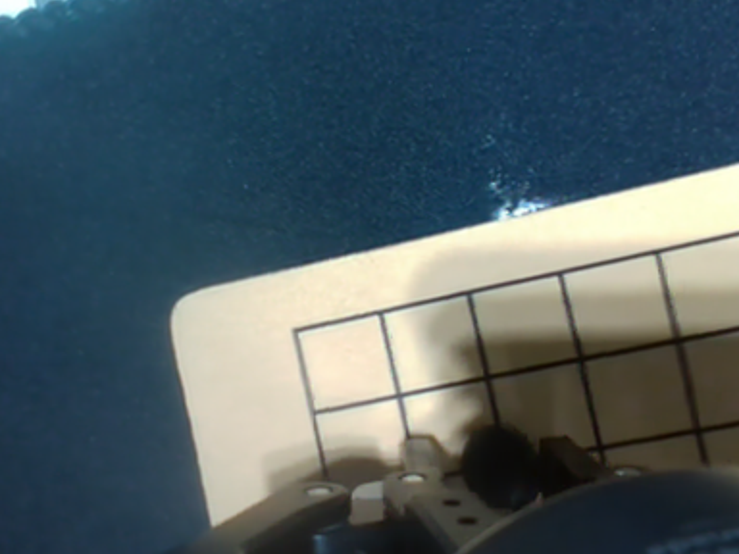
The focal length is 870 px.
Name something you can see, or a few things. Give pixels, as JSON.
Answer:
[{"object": "small glossy black stone", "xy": [497, 458]}]

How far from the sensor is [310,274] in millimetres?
233

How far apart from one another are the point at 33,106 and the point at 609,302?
0.546 ft

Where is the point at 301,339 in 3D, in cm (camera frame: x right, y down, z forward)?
(-1.8, 1.7, 23.4)

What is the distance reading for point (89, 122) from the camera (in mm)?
241

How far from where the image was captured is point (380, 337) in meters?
0.231

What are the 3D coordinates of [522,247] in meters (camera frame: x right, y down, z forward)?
(0.039, -0.008, 0.226)

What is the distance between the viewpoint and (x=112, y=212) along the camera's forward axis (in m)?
0.241

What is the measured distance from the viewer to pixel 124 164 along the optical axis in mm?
240

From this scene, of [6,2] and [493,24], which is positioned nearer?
[493,24]

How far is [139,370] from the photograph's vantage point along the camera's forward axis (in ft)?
0.791

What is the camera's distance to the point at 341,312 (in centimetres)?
23.2

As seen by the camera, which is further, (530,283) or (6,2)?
(6,2)

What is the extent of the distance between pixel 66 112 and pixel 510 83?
0.404 ft

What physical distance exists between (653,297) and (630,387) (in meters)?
0.024

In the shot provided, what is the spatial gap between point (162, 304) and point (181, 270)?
11 mm

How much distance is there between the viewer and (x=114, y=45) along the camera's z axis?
240mm
